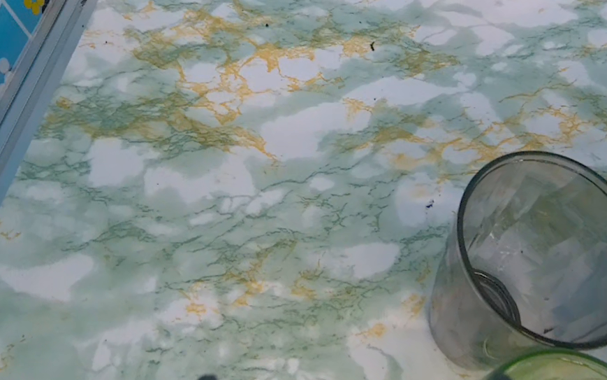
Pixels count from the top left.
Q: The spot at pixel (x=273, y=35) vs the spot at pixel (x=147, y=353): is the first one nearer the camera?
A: no
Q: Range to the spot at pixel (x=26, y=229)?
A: about 0.374 m
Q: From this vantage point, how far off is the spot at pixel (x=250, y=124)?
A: about 0.404 m
